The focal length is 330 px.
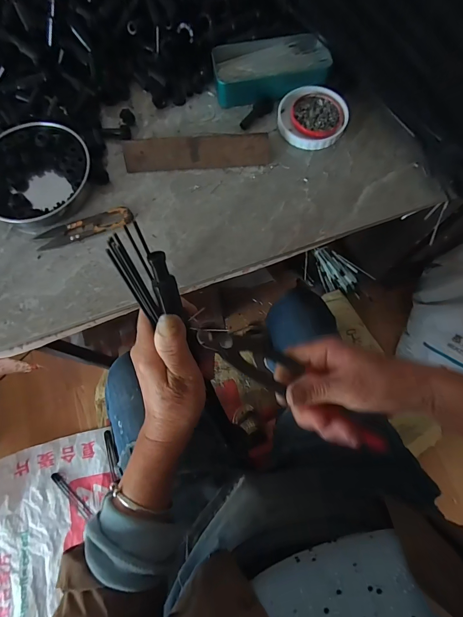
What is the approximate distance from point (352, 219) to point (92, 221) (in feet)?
1.05

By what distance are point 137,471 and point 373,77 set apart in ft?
1.76

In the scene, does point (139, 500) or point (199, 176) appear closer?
point (139, 500)

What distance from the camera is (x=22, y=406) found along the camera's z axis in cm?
113.4

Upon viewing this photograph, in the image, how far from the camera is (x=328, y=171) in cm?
42.0

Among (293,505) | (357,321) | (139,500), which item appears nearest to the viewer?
(139,500)

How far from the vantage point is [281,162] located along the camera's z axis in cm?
42.4

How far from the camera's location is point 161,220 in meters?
0.41

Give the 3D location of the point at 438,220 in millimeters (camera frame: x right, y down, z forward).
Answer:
(461, -196, 726)

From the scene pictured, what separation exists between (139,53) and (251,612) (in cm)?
64.1

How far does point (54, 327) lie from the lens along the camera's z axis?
0.37 m

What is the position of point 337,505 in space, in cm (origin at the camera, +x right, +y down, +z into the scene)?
(12.2, 22.6, 37.4)

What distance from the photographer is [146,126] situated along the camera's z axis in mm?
450

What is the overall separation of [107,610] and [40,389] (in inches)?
41.54

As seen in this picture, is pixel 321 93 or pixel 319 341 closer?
pixel 319 341

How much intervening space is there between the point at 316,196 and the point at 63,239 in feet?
1.04

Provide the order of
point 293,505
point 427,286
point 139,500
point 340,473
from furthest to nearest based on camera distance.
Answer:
point 427,286 > point 340,473 > point 293,505 > point 139,500

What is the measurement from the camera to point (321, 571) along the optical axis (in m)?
0.24

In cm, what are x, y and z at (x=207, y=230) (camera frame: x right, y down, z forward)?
(-2.9, -9.4, 39.5)

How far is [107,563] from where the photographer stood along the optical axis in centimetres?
25.0

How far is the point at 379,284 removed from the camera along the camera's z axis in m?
1.12

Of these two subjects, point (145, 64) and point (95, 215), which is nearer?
point (95, 215)

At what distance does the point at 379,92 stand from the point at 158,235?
1.133ft
